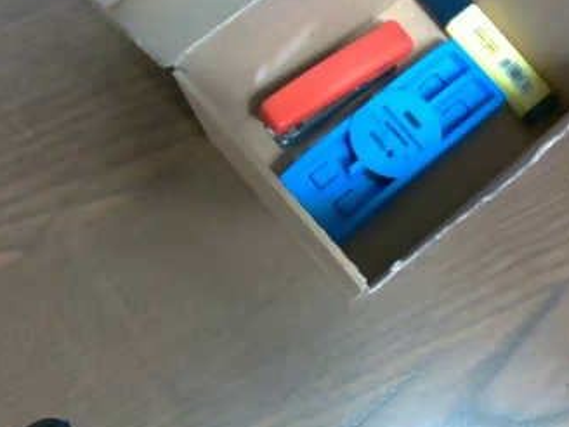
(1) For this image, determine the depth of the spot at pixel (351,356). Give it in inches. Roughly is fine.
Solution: Close to 13 inches.
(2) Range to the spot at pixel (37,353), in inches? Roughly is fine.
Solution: Maybe 14 inches.
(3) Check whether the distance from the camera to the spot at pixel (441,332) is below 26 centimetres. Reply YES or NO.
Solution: NO
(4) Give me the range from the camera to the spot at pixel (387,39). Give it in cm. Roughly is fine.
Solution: 34 centimetres.
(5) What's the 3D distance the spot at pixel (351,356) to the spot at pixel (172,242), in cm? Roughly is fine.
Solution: Roughly 13 centimetres.
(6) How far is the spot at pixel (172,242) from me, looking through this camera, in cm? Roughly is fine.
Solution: The camera is 35 centimetres from the spot at pixel (172,242).
